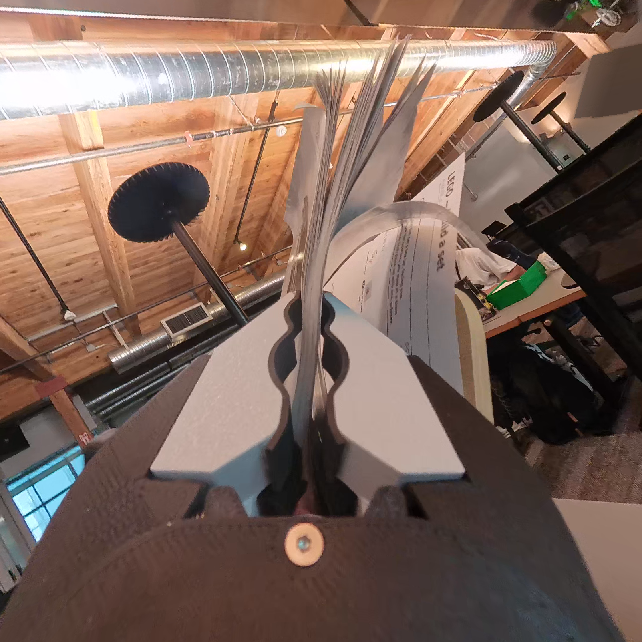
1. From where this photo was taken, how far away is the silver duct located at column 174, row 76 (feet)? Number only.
5.3
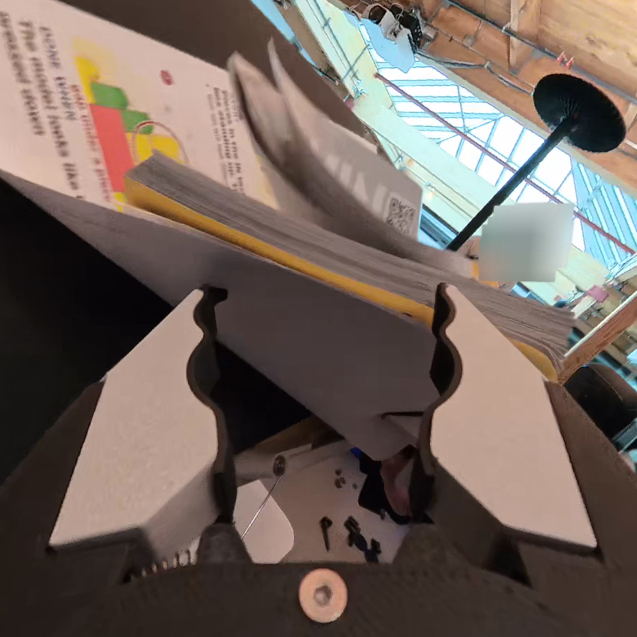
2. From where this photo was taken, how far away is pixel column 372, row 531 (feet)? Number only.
1.8
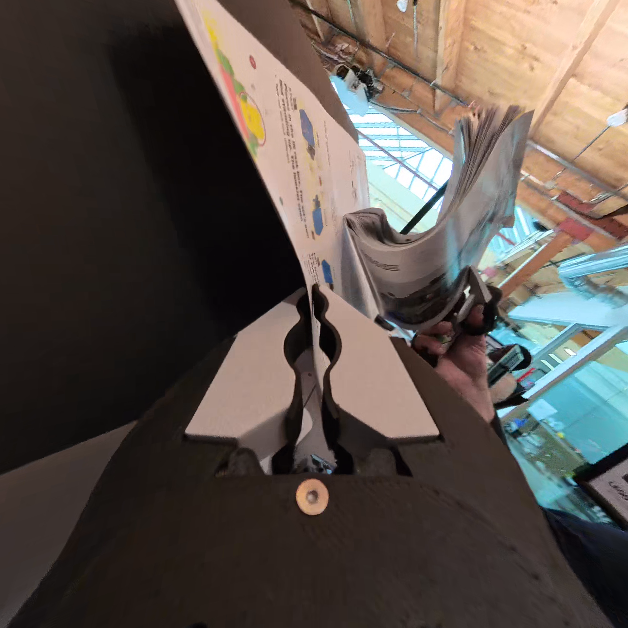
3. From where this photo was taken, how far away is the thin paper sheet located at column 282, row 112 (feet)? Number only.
0.5
